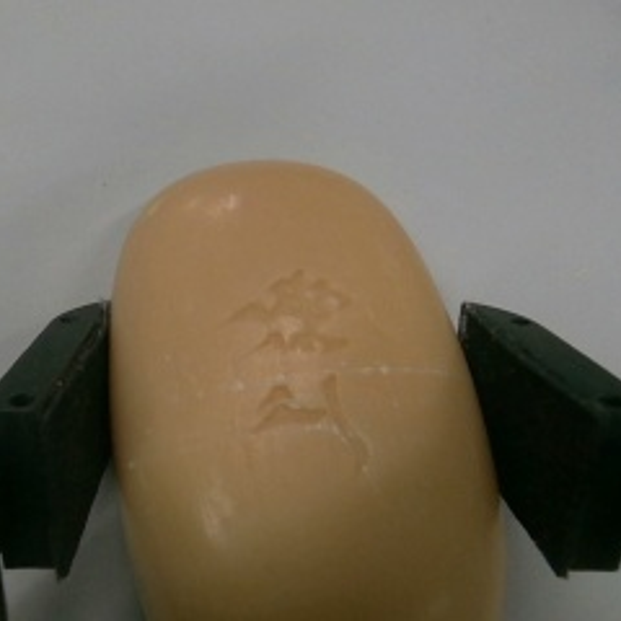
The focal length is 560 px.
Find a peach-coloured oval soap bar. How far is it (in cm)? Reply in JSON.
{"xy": [309, 492], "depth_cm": 6.9}
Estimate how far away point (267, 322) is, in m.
0.079
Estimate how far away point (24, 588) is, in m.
0.081
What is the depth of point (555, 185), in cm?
12.6
